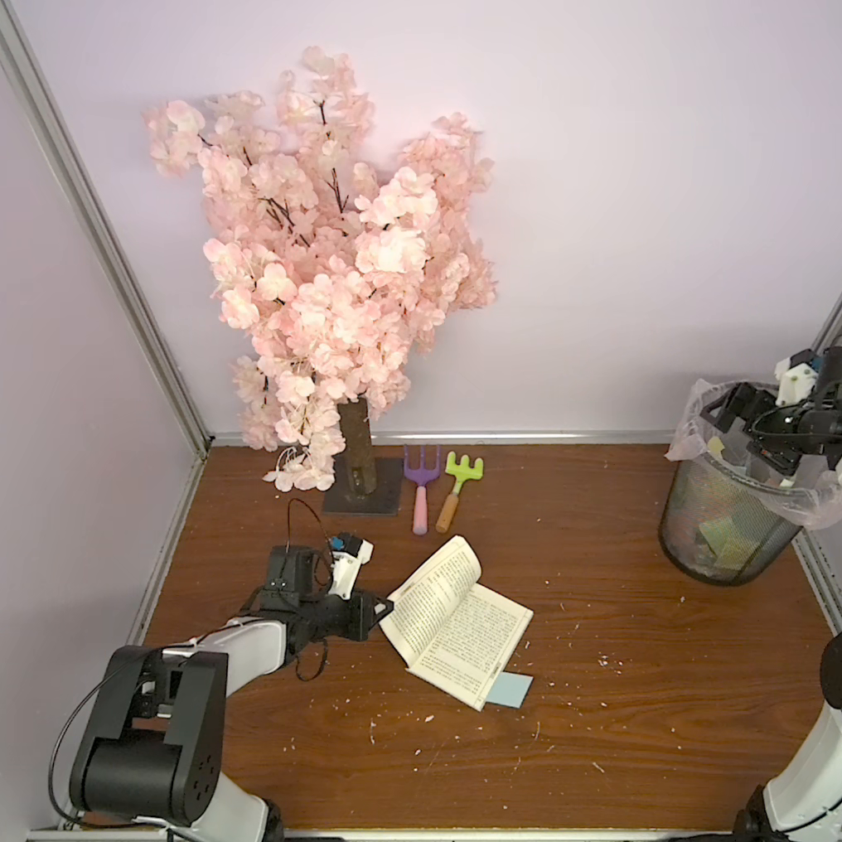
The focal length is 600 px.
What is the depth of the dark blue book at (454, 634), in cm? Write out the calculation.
Real span ≈ 19.2 cm
Edges: (408, 673), (499, 596)
Apparent span = √((499 - 408)² + (673 - 596)²) = 119 px
Depth = focal length × real span / apparent span = 600 × 19.2 / 119 = 96.8 cm
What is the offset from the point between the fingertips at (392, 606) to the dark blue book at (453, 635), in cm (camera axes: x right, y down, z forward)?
9.5, 5.0, 2.0
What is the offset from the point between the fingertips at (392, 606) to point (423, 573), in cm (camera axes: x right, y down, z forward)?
4.7, -4.9, 1.6
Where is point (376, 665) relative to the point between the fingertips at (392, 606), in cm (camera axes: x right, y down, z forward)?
-2.5, 9.2, 0.2
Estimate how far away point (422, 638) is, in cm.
90.7
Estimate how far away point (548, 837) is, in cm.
78.2
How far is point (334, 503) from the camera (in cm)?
113.7
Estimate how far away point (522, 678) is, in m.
0.890
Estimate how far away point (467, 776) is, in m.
0.827
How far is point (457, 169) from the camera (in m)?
0.790
